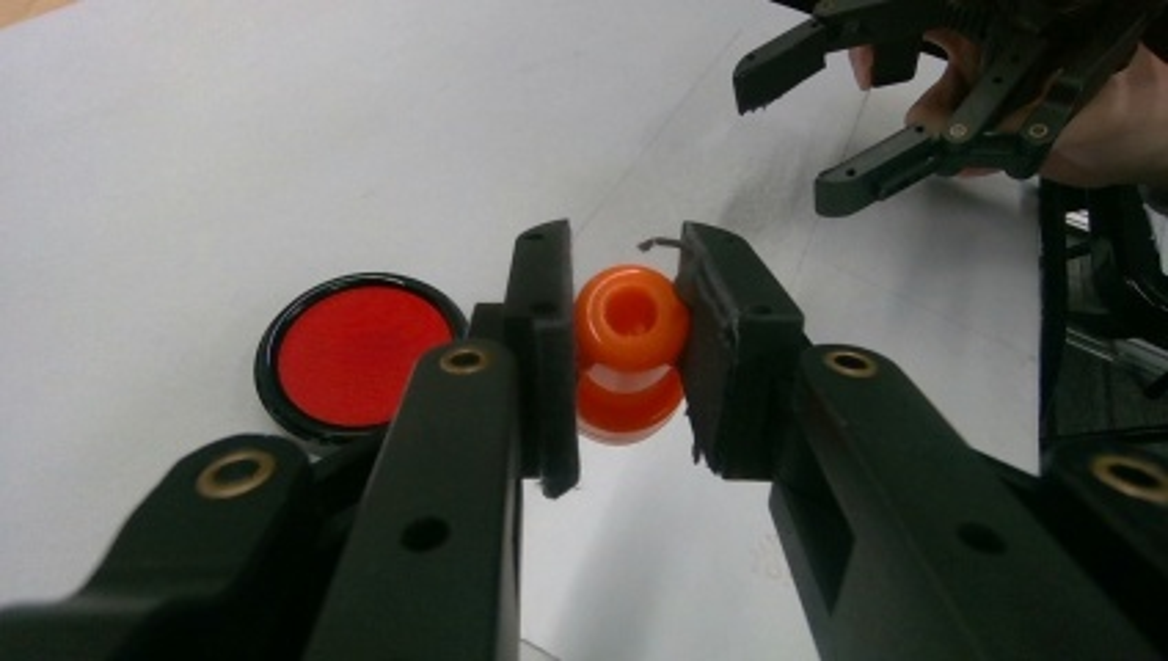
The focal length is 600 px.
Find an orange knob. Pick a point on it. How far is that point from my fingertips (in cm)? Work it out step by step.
Where the fingertips would meet: pixel (610, 304), depth ≈ 10.8 cm
Orange knob: pixel (629, 309), depth ≈ 10.6 cm
Forward = object depth - fingertip depth = 10.6 - 10.8 = -0.2 cm
Right of the fingertips ≈ 0.3 cm
Down from the fingertips ≈ 0.1 cm
Distance = √(forward² + right² + down²) = √((-0.2)² + 0.3² + 0.1²) = 0.4 cm
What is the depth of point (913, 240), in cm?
29.2
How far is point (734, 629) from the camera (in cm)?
17.2
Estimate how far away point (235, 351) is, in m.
0.203
